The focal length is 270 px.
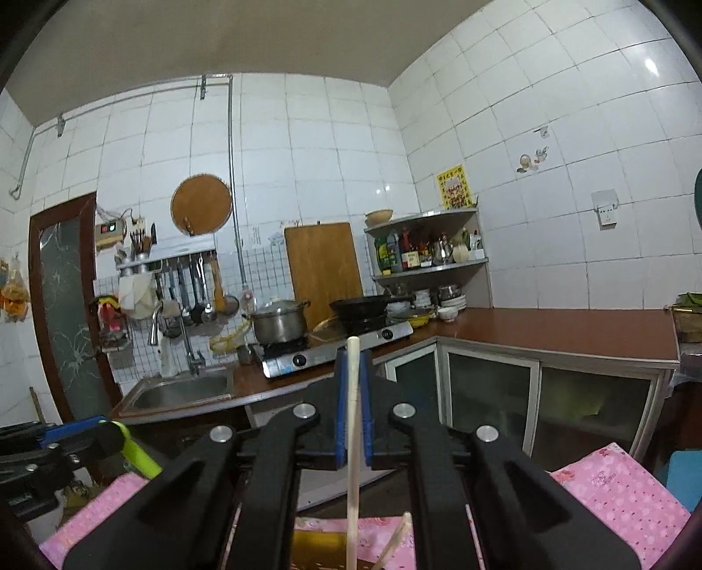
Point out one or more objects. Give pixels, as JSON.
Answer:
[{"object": "single pale chopstick", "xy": [352, 438]}]

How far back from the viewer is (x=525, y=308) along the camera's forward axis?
1.329 meters

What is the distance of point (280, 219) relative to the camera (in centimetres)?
150.9

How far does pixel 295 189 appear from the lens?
1555 mm

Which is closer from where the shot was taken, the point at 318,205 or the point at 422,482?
the point at 422,482

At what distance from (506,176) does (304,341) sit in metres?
1.406

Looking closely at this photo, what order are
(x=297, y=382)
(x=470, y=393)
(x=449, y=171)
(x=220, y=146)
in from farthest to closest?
(x=449, y=171), (x=220, y=146), (x=470, y=393), (x=297, y=382)

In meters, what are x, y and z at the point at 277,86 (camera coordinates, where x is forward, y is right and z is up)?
(1.496, -0.541, 1.456)

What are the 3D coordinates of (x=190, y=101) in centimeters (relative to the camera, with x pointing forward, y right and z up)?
(122.4, -107.2, 124.1)

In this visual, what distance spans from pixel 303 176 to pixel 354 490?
1.712 meters

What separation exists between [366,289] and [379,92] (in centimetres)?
171.7

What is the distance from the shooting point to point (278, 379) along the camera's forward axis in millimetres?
988

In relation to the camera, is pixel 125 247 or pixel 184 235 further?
pixel 184 235

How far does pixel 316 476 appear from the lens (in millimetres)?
1006

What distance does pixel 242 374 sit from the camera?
3.651 ft

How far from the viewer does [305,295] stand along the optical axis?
153.9 cm

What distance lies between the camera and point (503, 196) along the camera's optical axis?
1.326 m

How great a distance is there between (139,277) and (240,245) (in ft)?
1.957
